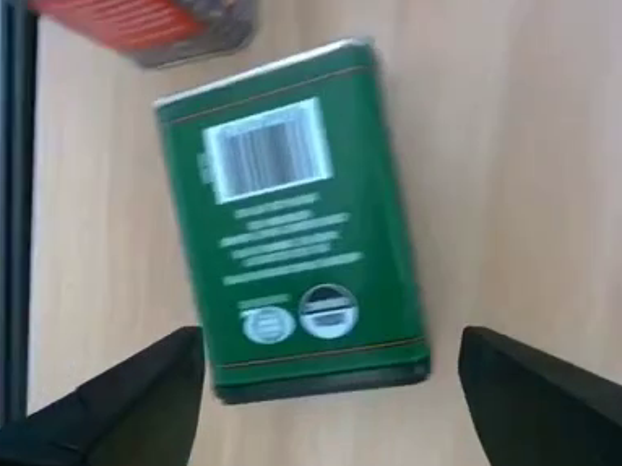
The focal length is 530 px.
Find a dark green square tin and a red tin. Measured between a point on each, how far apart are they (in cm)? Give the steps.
Dark green square tin: at (291, 215), depth ≈ 12.8 cm
Red tin: at (145, 8), depth ≈ 12.4 cm
Gap in the image plane ≈ 6.0 cm
Depth gap = 12.8 − 12.4 = 0.4 cm
Distance = √(gap in the image plane² + depth gap²) = √(6.0² + 0.4²) = 6.0 cm
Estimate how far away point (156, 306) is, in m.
0.178
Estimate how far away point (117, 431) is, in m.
0.066
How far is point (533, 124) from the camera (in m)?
0.140
